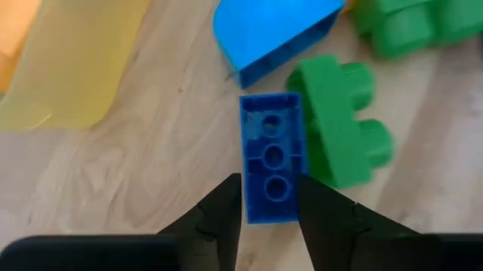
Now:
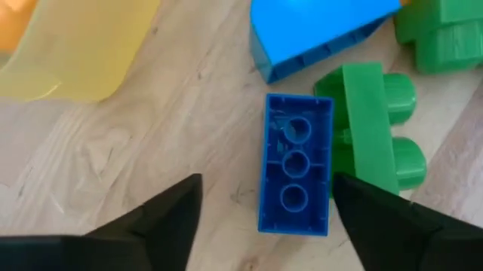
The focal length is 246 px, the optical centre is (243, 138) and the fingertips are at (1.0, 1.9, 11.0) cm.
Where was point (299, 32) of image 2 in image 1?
[259, 37]
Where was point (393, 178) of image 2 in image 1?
[363, 160]
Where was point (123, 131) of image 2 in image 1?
[116, 150]
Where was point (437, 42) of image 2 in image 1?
[386, 30]
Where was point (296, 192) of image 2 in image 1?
[278, 183]
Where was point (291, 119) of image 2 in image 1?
[265, 116]
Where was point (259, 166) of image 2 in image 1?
[241, 164]
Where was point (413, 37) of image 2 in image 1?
[368, 28]
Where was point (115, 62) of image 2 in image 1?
[101, 88]
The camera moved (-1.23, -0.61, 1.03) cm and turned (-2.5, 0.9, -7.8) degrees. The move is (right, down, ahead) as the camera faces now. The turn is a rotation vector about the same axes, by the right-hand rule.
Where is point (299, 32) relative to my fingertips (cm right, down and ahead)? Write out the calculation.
Match in image 1: (259, 37)
Lens distortion: small
Corrected for the turn = (259, 37) rotated by (2.5, -0.9, 7.8) degrees = (270, 27)
Disparity in x = 270 - 299 = -29 px
Pixels from centre = 270 - 243 = 27 px
Depth = (focal length × move right - pixels from centre × move ahead) / disparity = (246 × (-1.23) - 27 × 1.03) / (-29) = (-302.58 - 27.81) / (-29) = -330.39 / (-29) = 11.4 cm
Right of the camera = (x - centre x) × depth / focal length = (299 - 243) × 11.4 / 246 = 2.6 cm
Down from the camera = (y - centre y) × depth / focal length = (32 - 138) × 11.4 / 246 = -4.9 cm
Offset = (right, down, depth) - fingertips = (2.6, -4.9, 11.4) - (1.0, 1.9, 11.0) = (1.6, -6.8, 0.4) cm
Between the fingers? no
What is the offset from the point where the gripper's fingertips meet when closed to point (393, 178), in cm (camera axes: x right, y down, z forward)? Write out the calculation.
Match in image 1: (363, 160)
Lens distortion: small
Corrected for the turn = (363, 160) rotated by (2.5, -0.9, 7.8) degrees = (354, 165)
Disparity in x = 354 - 393 = -39 px
Pixels from centre = 354 - 243 = 111 px
Depth = (focal length × move right - pixels from centre × move ahead) / disparity = (246 × (-1.23) - 111 × 1.03) / (-39) = (-302.58 - 114.33) / (-39) = -416.91 / (-39) = 10.7 cm
Right of the camera = (x - centre x) × depth / focal length = (393 - 243) × 10.7 / 246 = 6.5 cm
Down from the camera = (y - centre y) × depth / focal length = (178 - 138) × 10.7 / 246 = 1.7 cm
Offset = (right, down, depth) - fingertips = (6.5, 1.7, 10.7) - (1.0, 1.9, 11.0) = (5.5, -0.2, -0.3) cm
Between the fingers? no
